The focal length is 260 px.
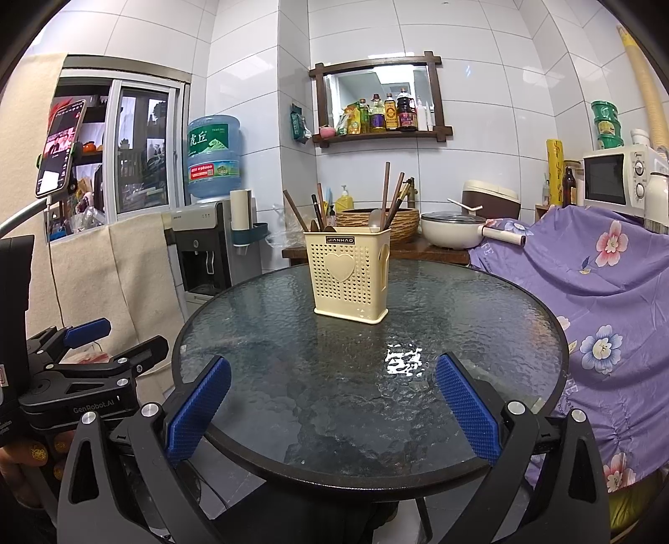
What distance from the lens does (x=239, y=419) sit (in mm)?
241

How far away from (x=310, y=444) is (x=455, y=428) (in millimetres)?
145

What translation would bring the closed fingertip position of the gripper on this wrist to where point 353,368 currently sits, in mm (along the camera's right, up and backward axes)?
(24, -78, -196)

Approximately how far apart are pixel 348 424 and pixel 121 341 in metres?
1.079

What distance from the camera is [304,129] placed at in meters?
1.114

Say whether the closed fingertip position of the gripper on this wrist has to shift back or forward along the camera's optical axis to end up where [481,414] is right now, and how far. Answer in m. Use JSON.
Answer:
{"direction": "back", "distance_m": 0.060}

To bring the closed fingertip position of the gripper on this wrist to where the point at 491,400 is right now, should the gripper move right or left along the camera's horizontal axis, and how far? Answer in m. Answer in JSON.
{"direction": "right", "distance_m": 0.056}

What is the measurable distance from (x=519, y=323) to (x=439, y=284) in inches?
9.76

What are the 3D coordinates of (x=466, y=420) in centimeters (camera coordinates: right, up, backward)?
(5.2, -5.4, -8.0)

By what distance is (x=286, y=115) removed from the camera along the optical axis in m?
1.049

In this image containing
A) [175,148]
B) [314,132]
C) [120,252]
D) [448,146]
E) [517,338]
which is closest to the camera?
[517,338]

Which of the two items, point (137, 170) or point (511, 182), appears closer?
point (137, 170)

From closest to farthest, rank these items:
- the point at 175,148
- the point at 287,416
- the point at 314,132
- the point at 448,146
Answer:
the point at 287,416, the point at 175,148, the point at 448,146, the point at 314,132

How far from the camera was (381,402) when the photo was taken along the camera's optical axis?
260 millimetres

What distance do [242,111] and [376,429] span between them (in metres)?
1.391

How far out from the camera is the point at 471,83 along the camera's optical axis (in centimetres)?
95.5

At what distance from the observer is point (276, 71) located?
0.909 meters

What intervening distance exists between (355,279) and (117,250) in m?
0.998

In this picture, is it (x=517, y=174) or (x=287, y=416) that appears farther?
(x=517, y=174)

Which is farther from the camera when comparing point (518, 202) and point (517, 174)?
point (517, 174)

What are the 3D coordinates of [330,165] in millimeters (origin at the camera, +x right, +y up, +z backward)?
(-25, 678, -1400)

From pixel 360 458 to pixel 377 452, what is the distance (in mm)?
17

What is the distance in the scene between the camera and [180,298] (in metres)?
1.125

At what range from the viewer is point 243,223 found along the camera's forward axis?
0.988 m

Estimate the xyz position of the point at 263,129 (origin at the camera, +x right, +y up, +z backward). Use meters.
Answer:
(-0.336, 0.723, -1.035)

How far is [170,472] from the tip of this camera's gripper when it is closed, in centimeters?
9.8

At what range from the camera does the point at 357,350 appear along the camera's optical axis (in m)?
0.365
